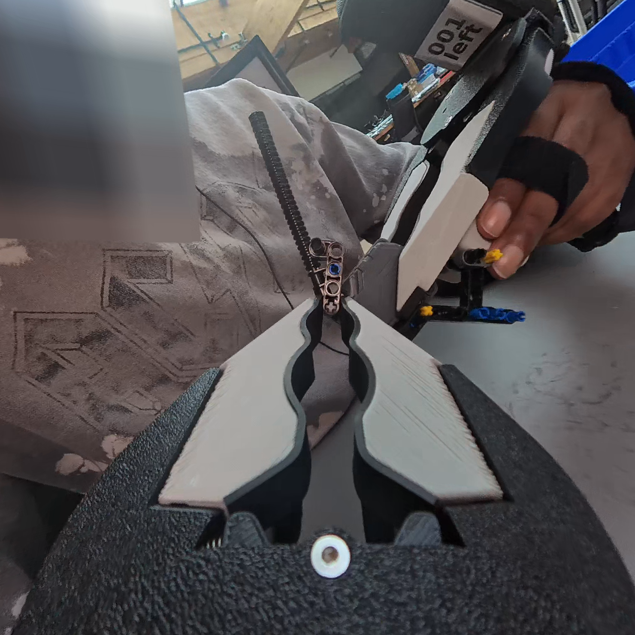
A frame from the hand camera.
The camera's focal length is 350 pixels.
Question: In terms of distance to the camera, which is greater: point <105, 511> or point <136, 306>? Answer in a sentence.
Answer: Of point <105, 511> and point <136, 306>, the one with the larger depth is point <136, 306>.

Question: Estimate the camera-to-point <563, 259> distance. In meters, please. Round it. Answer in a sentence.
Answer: Point <563, 259> lies at roughly 0.27 m from the camera.

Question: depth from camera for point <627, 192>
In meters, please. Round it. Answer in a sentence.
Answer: The range from the camera to point <627, 192> is 0.19 m.

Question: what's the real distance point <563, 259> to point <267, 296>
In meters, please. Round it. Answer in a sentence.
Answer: The actual distance between point <563, 259> and point <267, 296> is close to 0.24 m.

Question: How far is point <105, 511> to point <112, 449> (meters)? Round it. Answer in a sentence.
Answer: The distance of point <105, 511> from point <112, 449> is about 0.22 m.

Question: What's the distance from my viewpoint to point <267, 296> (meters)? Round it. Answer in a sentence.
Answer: Point <267, 296> lies at roughly 0.30 m from the camera.

